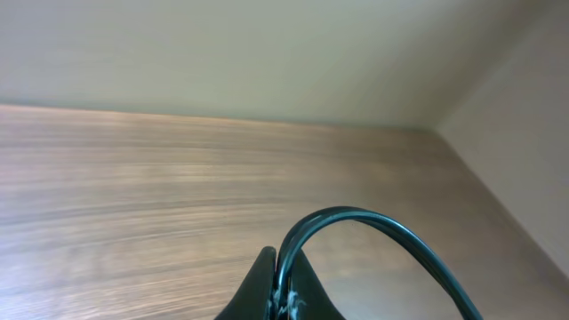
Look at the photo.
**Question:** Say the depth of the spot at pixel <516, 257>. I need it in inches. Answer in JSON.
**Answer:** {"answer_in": 25.7}

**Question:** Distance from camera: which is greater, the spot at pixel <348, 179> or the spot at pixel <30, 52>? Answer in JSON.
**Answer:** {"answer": "spot at pixel <348, 179>"}

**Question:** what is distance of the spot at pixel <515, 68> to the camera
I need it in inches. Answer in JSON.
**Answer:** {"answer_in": 30.2}

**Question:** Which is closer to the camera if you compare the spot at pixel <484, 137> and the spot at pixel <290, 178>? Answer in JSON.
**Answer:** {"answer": "spot at pixel <290, 178>"}

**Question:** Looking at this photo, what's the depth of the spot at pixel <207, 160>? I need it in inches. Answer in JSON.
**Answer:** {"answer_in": 21.9}

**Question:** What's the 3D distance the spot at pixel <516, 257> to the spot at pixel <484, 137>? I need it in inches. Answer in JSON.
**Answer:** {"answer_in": 13.6}

